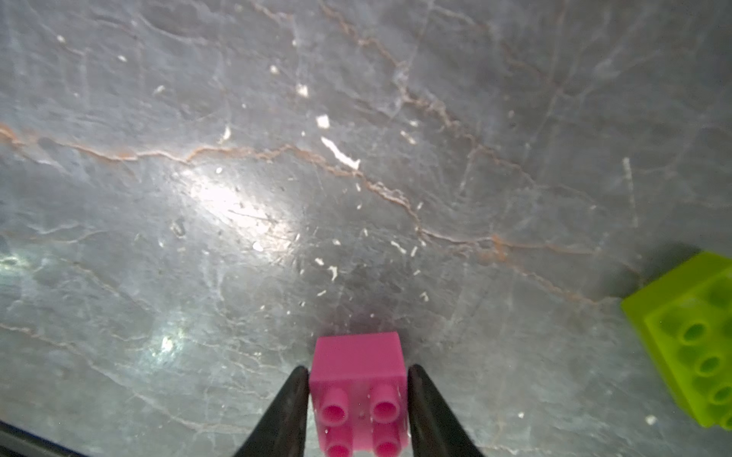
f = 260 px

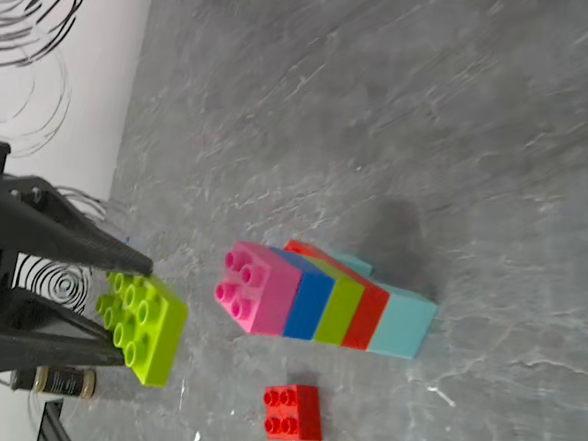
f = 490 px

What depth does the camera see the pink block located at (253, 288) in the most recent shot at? 9.1 in.
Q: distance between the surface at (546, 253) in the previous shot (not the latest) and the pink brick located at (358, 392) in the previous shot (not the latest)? 3.1 in.
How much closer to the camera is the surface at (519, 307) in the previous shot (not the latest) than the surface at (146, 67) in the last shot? 24.2 in.
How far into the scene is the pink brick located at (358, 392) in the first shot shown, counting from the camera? 3.2 in.
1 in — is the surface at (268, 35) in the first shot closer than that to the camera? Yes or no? No.
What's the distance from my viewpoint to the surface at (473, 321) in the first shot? 3.9 in.
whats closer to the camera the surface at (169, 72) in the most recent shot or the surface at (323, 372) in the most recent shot The surface at (323, 372) in the most recent shot.
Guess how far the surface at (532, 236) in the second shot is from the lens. 10.8 in.
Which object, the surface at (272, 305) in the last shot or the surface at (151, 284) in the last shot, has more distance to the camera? The surface at (272, 305) in the last shot.
